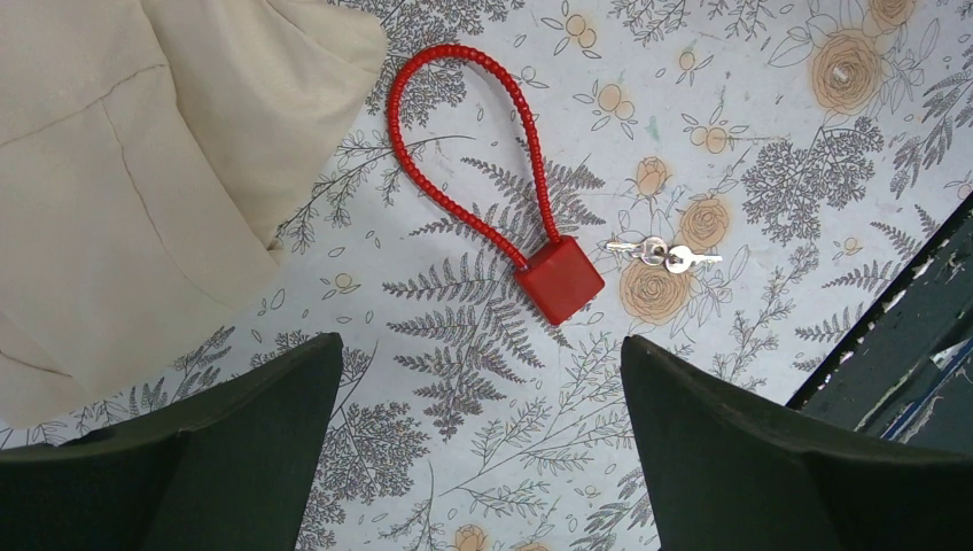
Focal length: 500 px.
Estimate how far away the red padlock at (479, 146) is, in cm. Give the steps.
Real size ≈ 12.0 cm
Endpoints: (403, 67), (586, 257)
Apparent size = √((586 - 403)² + (257 - 67)²) = 264 px
Distance = focal length · real size / apparent size = 500 · 12.0 / 264 = 22.7 cm
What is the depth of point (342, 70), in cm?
17.2
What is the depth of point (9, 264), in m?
0.176
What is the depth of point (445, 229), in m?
0.239
